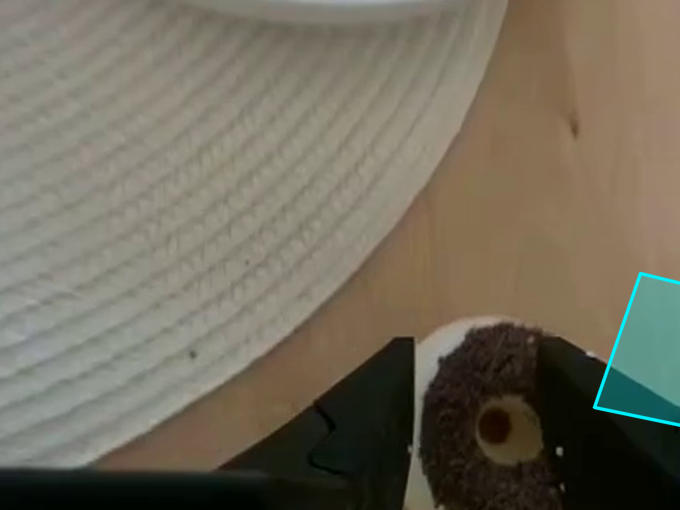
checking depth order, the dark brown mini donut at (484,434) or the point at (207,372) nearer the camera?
The dark brown mini donut at (484,434) sits closer.

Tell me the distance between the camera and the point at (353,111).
The camera is 15.4 centimeters from the point at (353,111).

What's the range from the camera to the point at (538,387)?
Roughly 9.6 centimeters from the viewpoint.

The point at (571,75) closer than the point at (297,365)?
No.

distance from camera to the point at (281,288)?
The camera is 14.2 centimeters from the point at (281,288).

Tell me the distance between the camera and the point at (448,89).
The point at (448,89) sits about 16.1 centimeters away.

